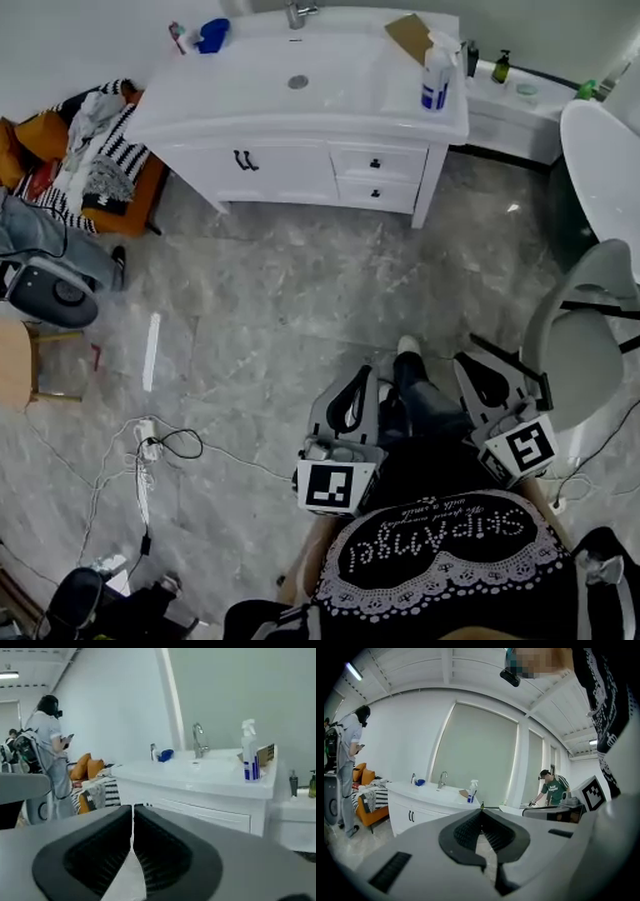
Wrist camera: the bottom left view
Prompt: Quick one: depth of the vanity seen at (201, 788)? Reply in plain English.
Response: The vanity seen at (201, 788) sits about 0.67 meters away.

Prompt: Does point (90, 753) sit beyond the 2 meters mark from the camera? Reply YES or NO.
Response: YES

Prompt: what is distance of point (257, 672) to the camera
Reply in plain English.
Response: Close to 0.82 meters.

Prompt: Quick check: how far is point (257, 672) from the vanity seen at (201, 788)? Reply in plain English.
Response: About 0.90 meters, straight-line.

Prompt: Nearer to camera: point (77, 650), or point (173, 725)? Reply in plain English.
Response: Point (173, 725), I think.

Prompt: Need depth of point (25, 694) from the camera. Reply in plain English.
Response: 2.81 meters, roughly.

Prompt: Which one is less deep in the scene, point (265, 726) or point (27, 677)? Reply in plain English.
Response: Pretty sure it's point (265, 726).

